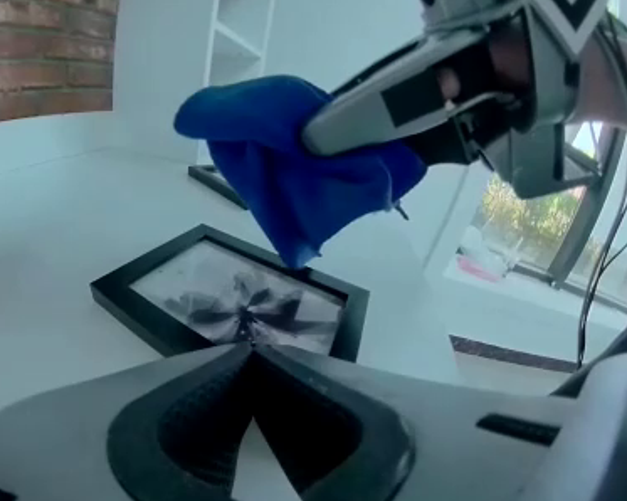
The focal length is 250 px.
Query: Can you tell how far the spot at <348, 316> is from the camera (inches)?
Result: Depth: 6.6 in.
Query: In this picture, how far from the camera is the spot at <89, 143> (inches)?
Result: Estimated at 13.4 in.
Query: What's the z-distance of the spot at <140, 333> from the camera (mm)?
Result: Close to 111 mm.
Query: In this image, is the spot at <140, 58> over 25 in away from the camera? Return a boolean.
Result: False
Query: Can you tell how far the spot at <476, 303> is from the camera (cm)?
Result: The depth is 111.8 cm.
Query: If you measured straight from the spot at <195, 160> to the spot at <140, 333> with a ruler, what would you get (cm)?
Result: Approximately 38.1 cm.
